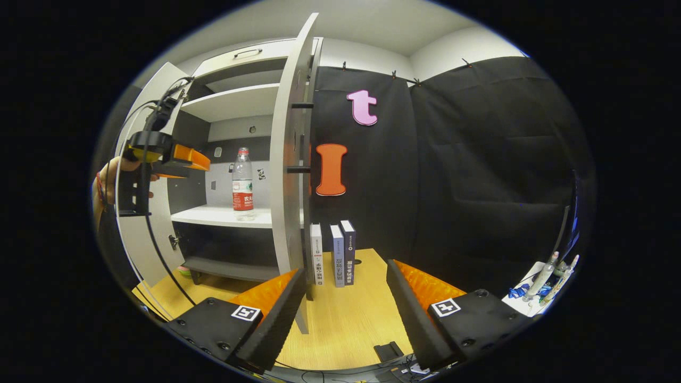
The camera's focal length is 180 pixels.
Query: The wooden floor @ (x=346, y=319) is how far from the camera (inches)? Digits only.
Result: 16.3
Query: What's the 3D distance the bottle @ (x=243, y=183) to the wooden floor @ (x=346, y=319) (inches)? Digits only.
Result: 21.9
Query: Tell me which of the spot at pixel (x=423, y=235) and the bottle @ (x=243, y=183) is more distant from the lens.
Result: spot at pixel (x=423, y=235)
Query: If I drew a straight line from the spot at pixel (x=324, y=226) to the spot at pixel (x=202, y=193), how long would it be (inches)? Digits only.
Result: 25.7
